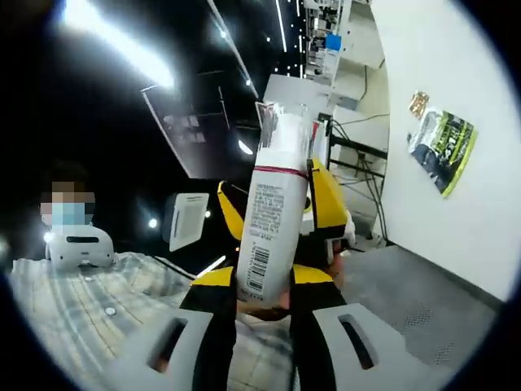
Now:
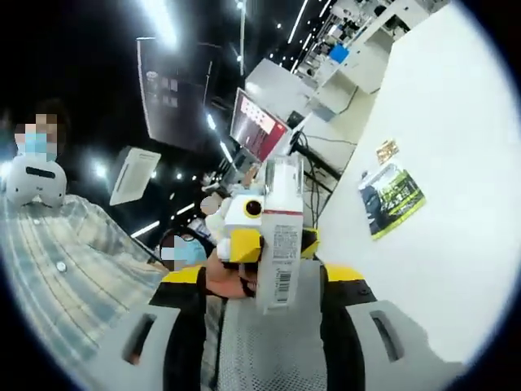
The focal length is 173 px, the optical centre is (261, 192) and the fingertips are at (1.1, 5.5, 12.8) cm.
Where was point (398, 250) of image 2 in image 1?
[473, 197]
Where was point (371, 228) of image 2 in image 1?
[438, 186]
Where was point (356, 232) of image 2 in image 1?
[424, 198]
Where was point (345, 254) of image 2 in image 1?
[420, 227]
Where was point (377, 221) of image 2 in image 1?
[441, 177]
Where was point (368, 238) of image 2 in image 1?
[438, 198]
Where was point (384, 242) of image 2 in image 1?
[457, 195]
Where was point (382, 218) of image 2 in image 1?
[444, 171]
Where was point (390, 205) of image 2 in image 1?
[447, 154]
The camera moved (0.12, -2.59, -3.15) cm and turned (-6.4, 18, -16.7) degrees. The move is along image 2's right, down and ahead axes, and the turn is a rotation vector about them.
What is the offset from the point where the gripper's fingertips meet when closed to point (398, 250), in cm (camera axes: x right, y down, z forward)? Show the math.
In image 1: (473, 197)
Lens distortion: too large to triangulate
Depth ≈ 18.5 cm
Right of the camera ≈ 20.2 cm
Down from the camera ≈ 8.6 cm
From the fingertips = (right, down, depth) - fingertips = (20.2, 8.6, 18.5) - (1.1, 5.5, 12.8) = (19.1, 3.1, 5.7) cm
Between the fingers? no
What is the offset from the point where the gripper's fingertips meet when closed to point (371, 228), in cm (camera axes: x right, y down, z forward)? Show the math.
In image 1: (438, 186)
Lens distortion: too large to triangulate
Depth ≈ 26.3 cm
Right of the camera ≈ 19.9 cm
Down from the camera ≈ 6.5 cm
From the fingertips = (right, down, depth) - fingertips = (19.9, 6.5, 26.3) - (1.1, 5.5, 12.8) = (18.8, 1.0, 13.5) cm
Between the fingers? no
